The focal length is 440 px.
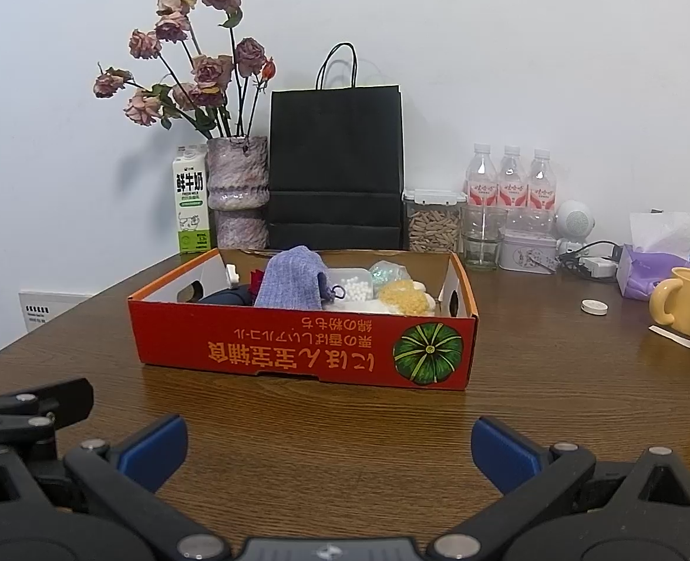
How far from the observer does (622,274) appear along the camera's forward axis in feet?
2.100

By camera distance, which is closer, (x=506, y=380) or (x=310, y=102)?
(x=506, y=380)

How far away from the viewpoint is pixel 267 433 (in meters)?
0.310

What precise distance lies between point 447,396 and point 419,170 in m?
0.600

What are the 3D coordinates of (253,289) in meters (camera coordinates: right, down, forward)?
(-0.104, 0.010, 0.490)

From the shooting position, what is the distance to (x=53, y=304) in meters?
1.151

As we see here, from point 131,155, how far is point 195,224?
1.002 ft

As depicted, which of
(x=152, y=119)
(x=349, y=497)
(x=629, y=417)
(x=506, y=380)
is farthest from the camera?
(x=152, y=119)

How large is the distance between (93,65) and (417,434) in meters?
1.165

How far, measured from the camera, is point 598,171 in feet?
2.559

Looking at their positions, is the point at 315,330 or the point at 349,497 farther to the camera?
the point at 315,330

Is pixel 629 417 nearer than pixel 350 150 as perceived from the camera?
Yes

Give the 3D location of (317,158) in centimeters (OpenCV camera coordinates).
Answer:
(-5.0, -22.6, 78.9)

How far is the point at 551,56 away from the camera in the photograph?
2.405ft

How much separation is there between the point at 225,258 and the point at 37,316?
1040 mm

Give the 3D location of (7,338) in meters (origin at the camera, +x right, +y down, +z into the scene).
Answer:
(-1.260, 0.190, 1.266)

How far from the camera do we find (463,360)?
35.3 centimetres

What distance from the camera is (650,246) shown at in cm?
60.2

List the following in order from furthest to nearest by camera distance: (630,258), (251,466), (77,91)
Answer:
(77,91), (630,258), (251,466)

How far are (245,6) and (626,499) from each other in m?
1.033

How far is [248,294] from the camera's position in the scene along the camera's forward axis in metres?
0.490

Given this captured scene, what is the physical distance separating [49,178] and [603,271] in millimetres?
1400

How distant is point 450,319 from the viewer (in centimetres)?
34.3
